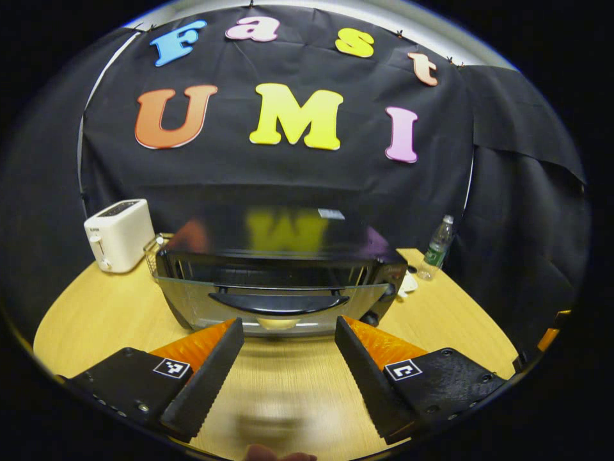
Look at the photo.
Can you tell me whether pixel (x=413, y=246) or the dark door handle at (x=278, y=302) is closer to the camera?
the dark door handle at (x=278, y=302)
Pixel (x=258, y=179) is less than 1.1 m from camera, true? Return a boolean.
true
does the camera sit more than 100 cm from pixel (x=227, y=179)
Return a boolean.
false
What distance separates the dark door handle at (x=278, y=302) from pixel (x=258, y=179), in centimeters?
roughly 56.1 cm
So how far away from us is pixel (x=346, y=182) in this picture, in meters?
roughly 0.717 m
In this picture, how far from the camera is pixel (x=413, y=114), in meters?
roughly 0.660 m
